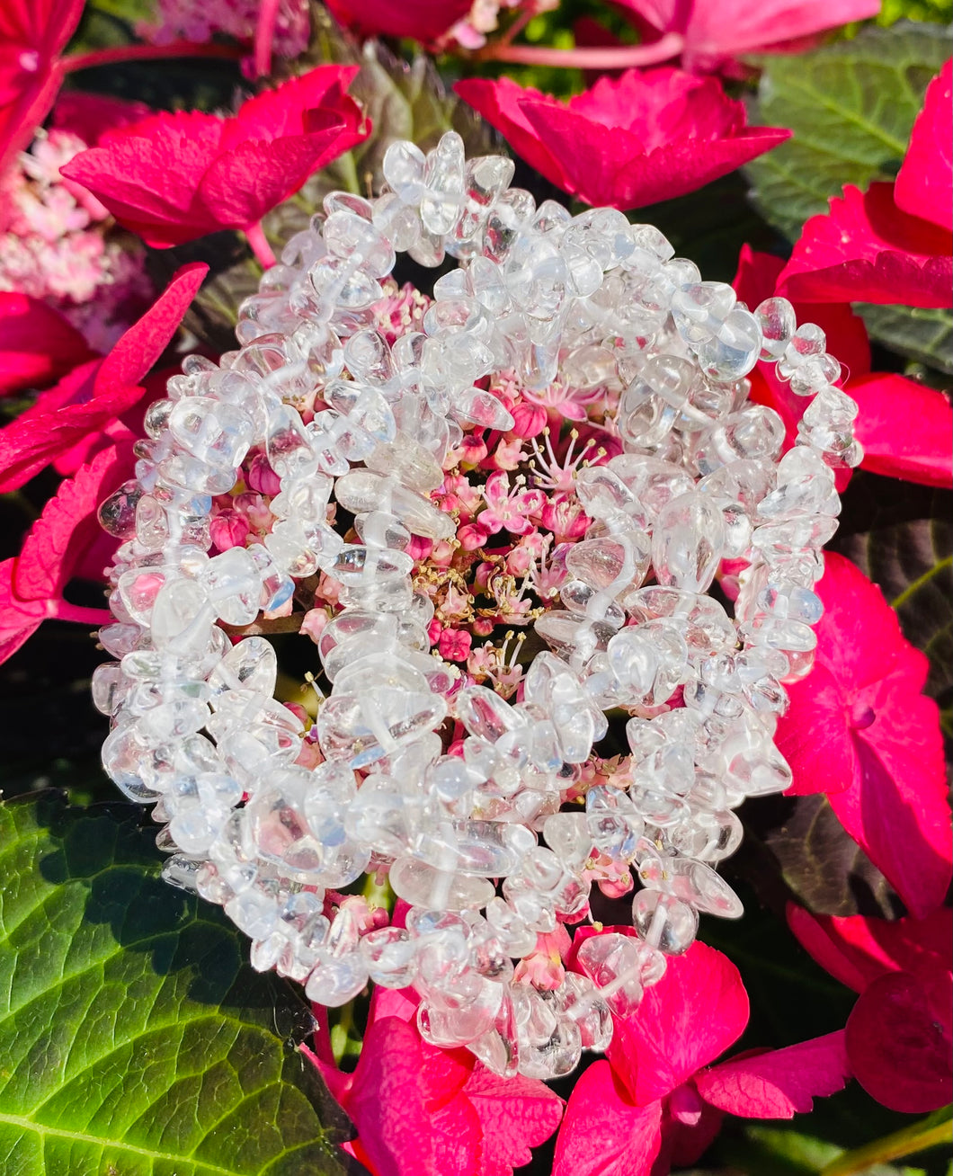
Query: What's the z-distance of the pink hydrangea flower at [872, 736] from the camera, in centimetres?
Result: ~15.6 centimetres
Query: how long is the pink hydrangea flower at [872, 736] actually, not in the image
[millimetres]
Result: ~35 millimetres
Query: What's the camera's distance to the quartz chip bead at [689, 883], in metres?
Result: ~0.138 metres
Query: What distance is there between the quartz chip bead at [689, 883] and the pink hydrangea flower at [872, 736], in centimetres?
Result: ~2.9 centimetres
